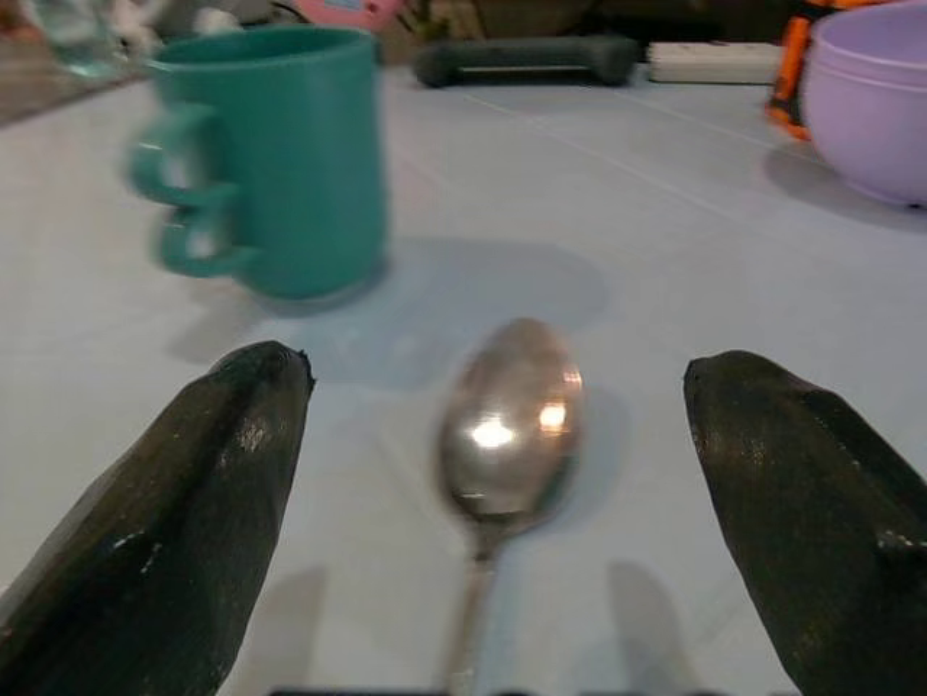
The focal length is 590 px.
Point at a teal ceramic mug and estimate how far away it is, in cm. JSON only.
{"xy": [277, 161], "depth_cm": 19.4}
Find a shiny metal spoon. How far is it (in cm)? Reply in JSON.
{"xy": [507, 427], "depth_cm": 15.3}
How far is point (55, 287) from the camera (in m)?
0.267
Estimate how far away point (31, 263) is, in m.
0.290
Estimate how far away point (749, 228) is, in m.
0.286
